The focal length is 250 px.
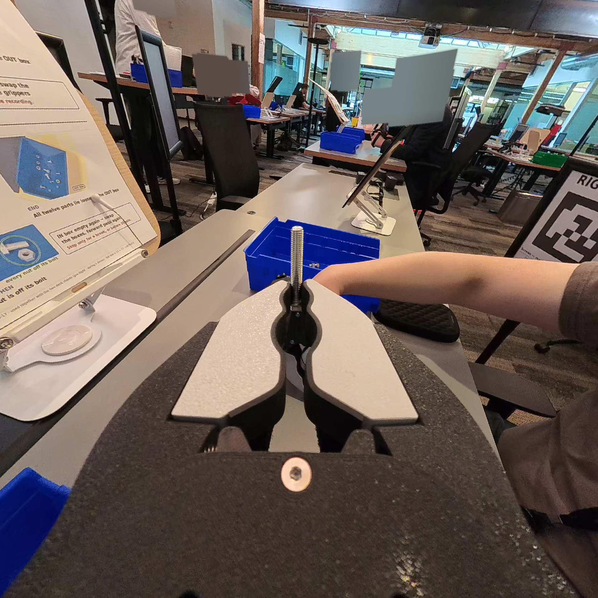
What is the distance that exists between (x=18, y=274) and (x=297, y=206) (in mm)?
1005

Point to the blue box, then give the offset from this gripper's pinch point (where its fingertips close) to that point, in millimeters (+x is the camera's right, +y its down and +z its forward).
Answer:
(343, 249), offset (119, -125, 522)

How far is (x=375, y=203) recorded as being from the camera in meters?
1.108

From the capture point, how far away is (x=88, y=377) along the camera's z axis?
1.186 feet

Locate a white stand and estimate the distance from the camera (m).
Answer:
(128, 324), 0.448 m

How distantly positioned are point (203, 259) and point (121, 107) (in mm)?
1589

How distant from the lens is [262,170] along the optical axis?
4309mm

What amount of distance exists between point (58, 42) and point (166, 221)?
5.215 ft

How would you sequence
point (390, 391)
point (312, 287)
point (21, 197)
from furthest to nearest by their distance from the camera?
1. point (21, 197)
2. point (312, 287)
3. point (390, 391)

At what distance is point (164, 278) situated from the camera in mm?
567

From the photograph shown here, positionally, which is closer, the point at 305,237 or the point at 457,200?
the point at 305,237

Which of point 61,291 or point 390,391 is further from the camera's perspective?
point 61,291

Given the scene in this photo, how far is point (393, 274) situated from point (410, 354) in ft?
1.120

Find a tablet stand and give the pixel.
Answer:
[372,210]

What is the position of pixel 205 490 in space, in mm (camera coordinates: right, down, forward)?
(-17, 36, 47)

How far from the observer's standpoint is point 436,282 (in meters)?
0.396

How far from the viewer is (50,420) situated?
0.318m

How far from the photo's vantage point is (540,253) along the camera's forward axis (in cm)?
72.0

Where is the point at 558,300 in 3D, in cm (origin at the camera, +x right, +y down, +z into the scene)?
(35.2, 0.2, 34.1)

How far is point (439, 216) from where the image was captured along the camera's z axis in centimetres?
339.3

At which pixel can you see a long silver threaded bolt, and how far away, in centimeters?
(296, 255), 12.1 centimeters

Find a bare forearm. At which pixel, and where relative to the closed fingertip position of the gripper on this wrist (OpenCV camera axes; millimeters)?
[436, 285], offset (219, -14, 253)
